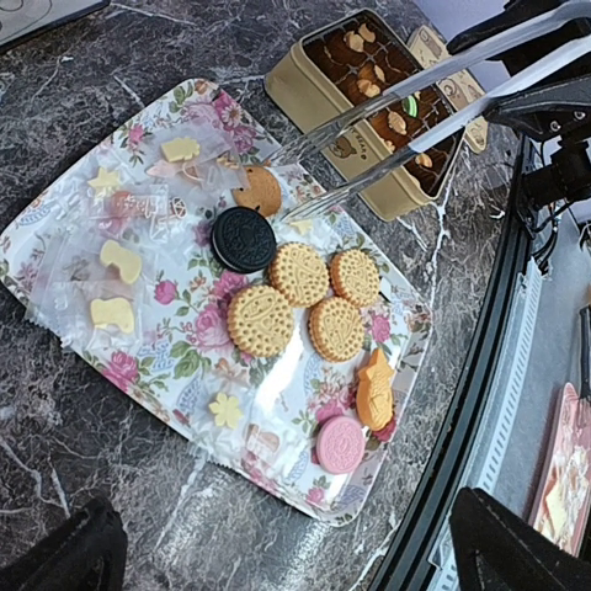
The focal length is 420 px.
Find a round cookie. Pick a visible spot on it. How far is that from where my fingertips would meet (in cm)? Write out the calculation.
Where the fingertips would meet: at (290, 521), depth ≈ 9.2 cm
Round cookie: at (259, 313), depth ≈ 27.2 cm
Forward = object depth - fingertip depth = 27.2 - 9.2 = 18.0 cm
Right of the fingertips ≈ -1.6 cm
Down from the fingertips ≈ -4.4 cm
Straight-line distance = √(forward² + right² + down²) = √(18.0² + (-1.6)² + (-4.4)²) = 18.6 cm
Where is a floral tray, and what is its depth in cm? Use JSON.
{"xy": [185, 344], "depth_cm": 25.2}
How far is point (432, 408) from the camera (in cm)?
37.0
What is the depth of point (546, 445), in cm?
49.2
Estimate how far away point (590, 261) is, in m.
0.806
